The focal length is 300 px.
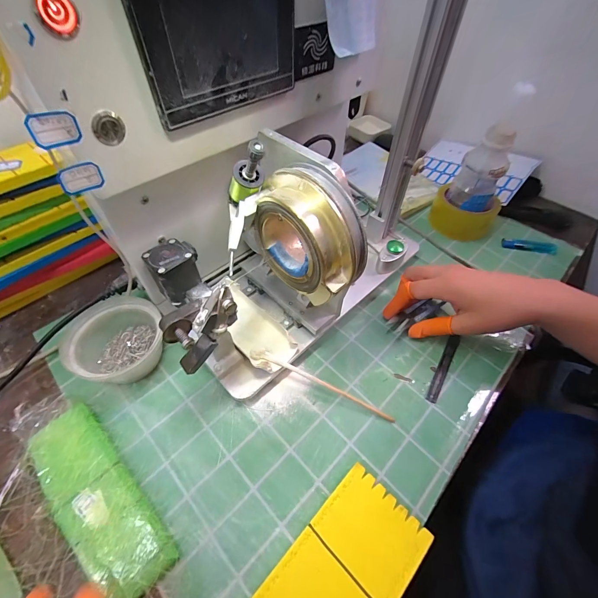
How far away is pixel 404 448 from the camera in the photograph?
0.308 meters

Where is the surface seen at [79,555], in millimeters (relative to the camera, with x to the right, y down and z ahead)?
(-176, 206, 243)

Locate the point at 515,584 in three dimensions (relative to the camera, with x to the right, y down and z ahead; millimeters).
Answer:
(195, 258, 274)

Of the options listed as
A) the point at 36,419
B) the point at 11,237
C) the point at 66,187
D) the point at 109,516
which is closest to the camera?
the point at 66,187

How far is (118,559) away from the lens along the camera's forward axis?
0.242 m

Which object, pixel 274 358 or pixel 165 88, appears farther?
pixel 274 358

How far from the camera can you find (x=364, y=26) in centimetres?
31.0

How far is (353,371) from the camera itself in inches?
14.17

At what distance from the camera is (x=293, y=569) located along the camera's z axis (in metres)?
0.241

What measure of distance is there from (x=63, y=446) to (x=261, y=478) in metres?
0.193

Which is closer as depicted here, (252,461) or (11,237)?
(252,461)

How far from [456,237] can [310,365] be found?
345 mm

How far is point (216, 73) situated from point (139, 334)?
279 millimetres

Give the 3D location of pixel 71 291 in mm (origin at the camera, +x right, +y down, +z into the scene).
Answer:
(-320, -11, 426)

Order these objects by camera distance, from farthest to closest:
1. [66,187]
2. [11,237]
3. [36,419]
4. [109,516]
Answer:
[11,237]
[36,419]
[109,516]
[66,187]

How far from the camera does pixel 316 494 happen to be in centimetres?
28.2

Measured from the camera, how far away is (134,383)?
344 mm

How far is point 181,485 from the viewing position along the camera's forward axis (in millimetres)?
284

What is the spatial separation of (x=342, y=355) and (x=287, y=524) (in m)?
0.179

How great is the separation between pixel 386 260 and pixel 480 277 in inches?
4.50

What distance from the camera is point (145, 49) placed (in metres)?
0.198

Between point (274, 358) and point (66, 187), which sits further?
point (274, 358)

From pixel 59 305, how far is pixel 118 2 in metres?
0.370
